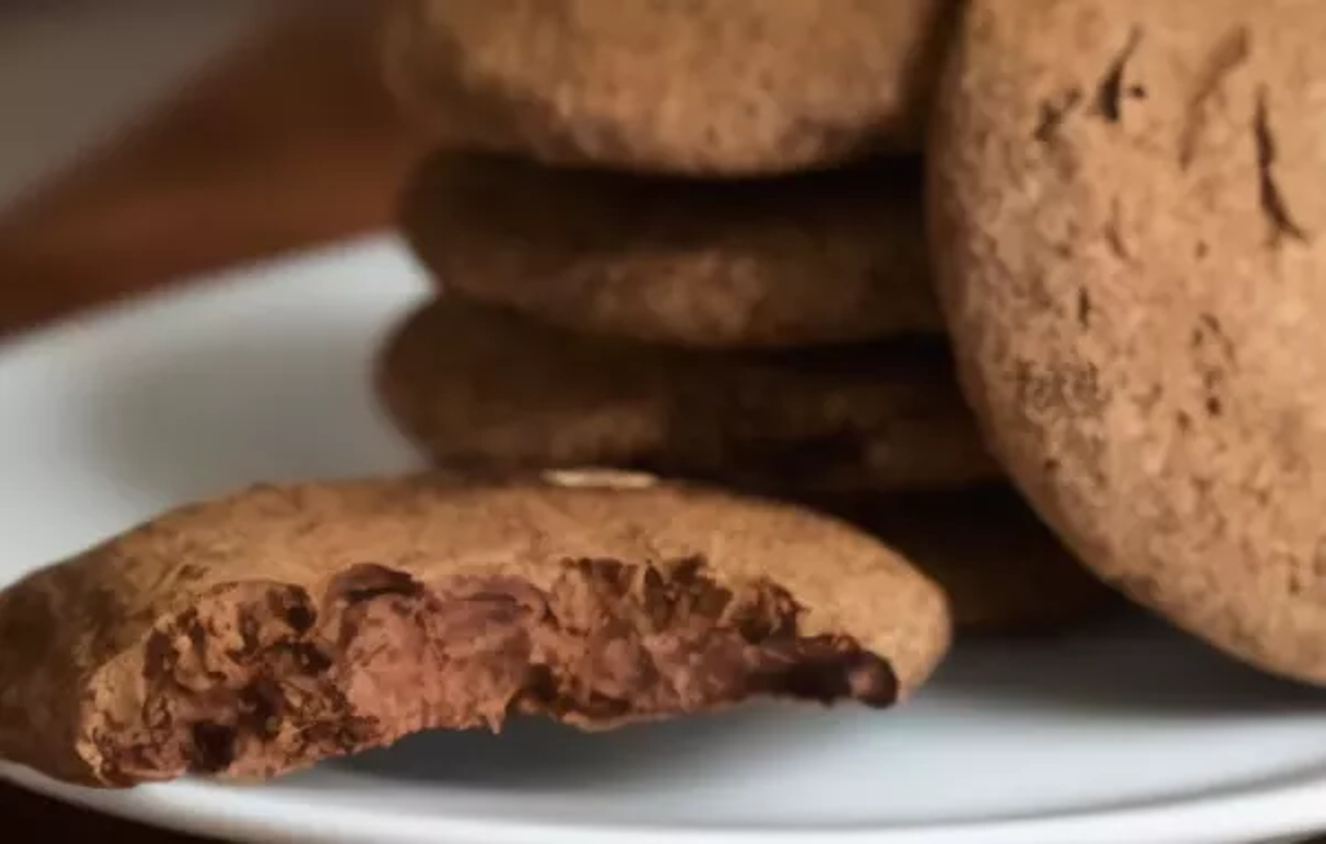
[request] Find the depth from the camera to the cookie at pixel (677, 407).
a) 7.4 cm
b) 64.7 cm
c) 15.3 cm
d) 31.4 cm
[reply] d
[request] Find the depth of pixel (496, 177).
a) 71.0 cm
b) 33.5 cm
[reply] b
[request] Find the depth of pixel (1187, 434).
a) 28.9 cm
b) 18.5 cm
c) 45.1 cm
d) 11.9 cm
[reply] a
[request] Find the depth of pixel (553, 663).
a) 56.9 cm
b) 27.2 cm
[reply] b
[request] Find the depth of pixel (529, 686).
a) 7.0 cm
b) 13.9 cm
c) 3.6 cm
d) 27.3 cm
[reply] d
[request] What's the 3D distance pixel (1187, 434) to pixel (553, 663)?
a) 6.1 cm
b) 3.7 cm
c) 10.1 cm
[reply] a
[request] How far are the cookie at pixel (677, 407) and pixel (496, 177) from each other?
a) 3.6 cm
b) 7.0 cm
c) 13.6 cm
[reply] a
